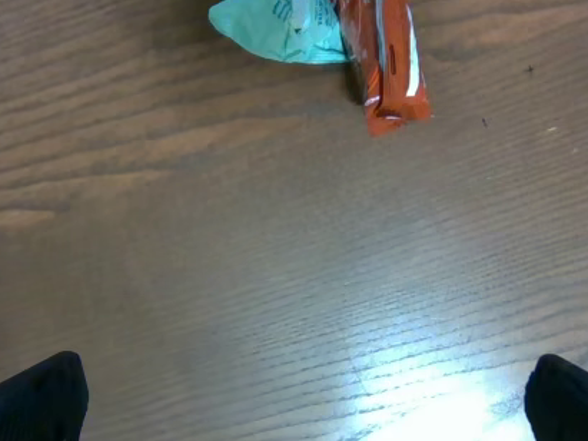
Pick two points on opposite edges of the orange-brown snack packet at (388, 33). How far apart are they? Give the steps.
Physical span ≈ 3.4 cm
Edges: (346, 47), (412, 26)
Span in the image = √((412 - 346)² + (47 - 26)²) = 69 px
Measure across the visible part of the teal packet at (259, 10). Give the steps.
Physical span ≈ 6.5 cm
Edges: (209, 10), (334, 10)
Span in the image = 334 - 209 = 125 px
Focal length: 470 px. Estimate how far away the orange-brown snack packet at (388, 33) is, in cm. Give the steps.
Distance = focal length · physical span / span in the image = 470 · 3.4 / 69 = 23.2 cm
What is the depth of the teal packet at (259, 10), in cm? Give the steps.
Distance = focal length · physical span / span in the image = 470 · 6.5 / 125 = 24.4 cm
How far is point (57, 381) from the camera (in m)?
0.090
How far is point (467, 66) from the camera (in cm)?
26.0
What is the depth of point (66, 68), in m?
0.272
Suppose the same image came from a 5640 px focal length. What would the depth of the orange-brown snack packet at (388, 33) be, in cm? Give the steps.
Distance = focal length · physical span / span in the image = 5640 · 3.4 / 69 = 277.9 cm
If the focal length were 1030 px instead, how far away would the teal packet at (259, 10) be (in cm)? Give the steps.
Distance = focal length · physical span / span in the image = 1030 · 6.5 / 125 = 53.6 cm
